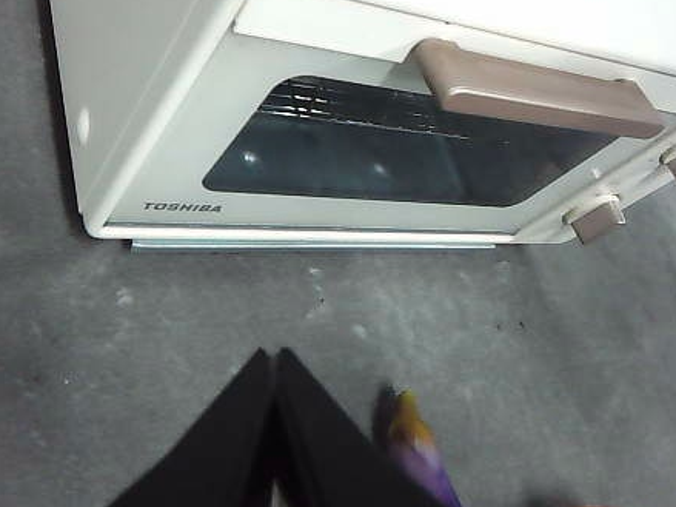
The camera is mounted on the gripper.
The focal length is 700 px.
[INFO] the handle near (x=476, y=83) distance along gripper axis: 15 cm
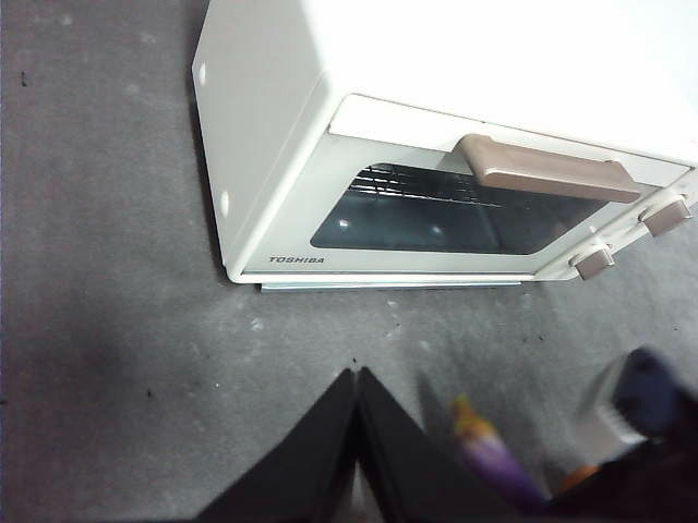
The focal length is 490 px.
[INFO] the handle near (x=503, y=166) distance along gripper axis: 15 cm
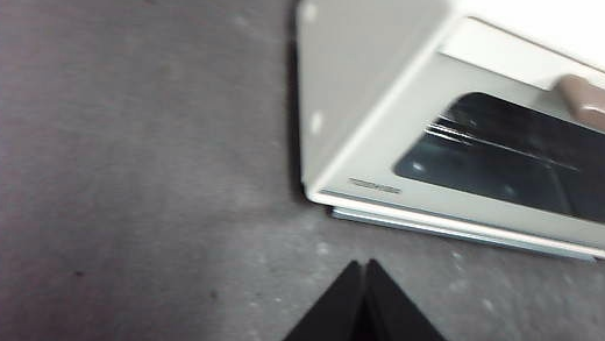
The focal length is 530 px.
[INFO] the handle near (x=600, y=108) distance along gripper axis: 16 cm
